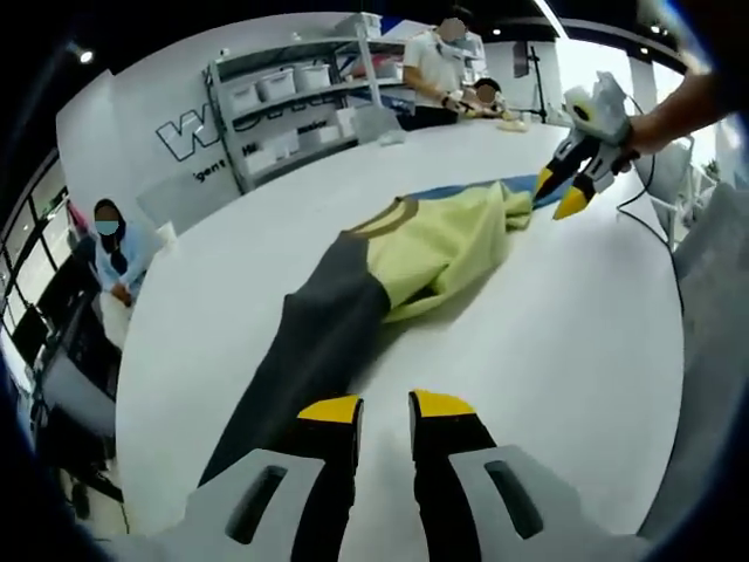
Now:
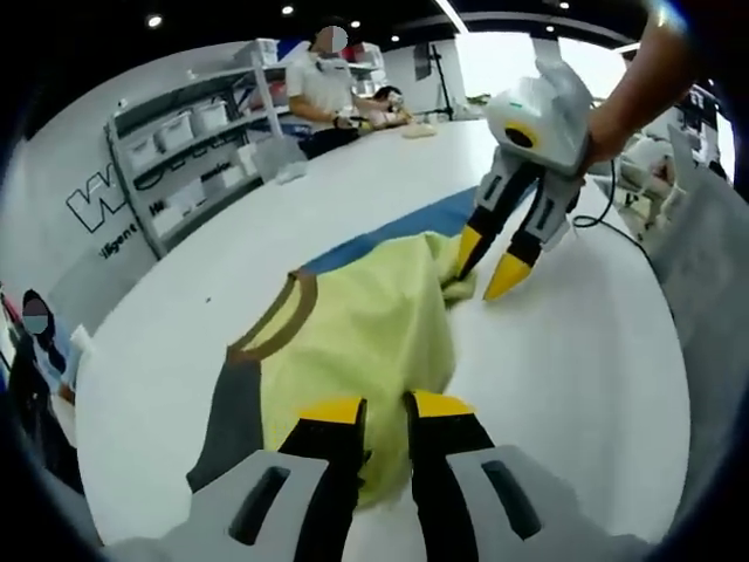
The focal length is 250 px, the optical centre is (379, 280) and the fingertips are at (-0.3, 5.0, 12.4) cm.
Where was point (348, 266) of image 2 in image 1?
[442, 199]
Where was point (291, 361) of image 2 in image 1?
[390, 244]
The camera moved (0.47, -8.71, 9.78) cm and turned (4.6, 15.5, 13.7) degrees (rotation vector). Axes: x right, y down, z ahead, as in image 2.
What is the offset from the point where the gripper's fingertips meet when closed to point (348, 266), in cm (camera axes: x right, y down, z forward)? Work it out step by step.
Same point in image 1: (442, 199)
Lens distortion: too large to triangulate
Estimated depth ≈ 27.5 cm
Right of the camera = (x - centre x) · depth / focal length = (348 - 379) · 27.5 / 250 = -3.4 cm
Down from the camera = (y - centre y) · depth / focal length = (266 - 280) · 27.5 / 250 = -1.5 cm
Offset = (right, down, depth) - fingertips = (-3.4, -1.5, 27.5) - (-0.3, 5.0, 12.4) = (-3.1, -6.5, 15.1) cm
Between the fingers? no
